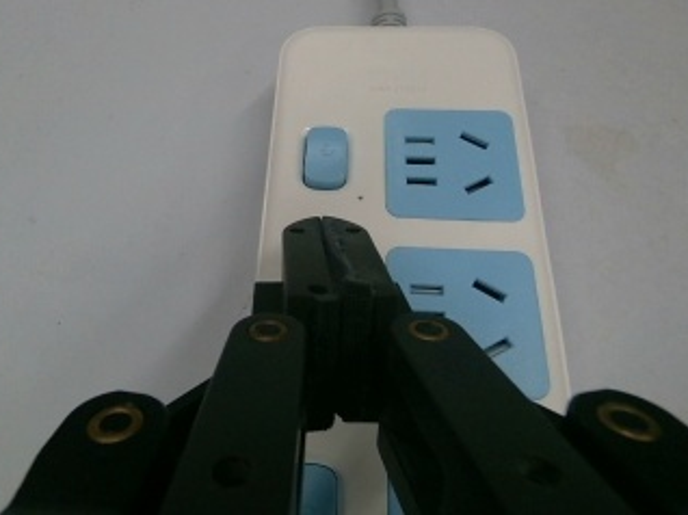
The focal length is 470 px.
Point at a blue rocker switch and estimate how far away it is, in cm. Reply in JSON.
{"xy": [327, 139], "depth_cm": 12.7}
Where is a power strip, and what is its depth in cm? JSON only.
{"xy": [401, 152], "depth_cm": 12.6}
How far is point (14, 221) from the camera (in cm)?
15.8
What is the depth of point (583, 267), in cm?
14.0
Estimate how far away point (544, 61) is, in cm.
17.2
